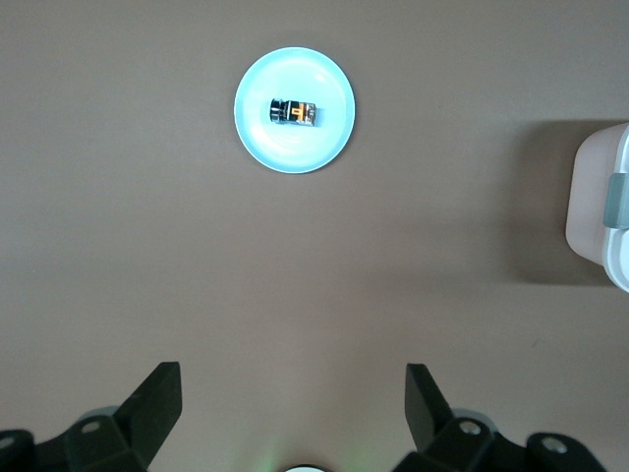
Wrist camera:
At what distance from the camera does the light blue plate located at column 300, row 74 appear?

22.9 inches

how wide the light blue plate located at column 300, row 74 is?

7.2 inches

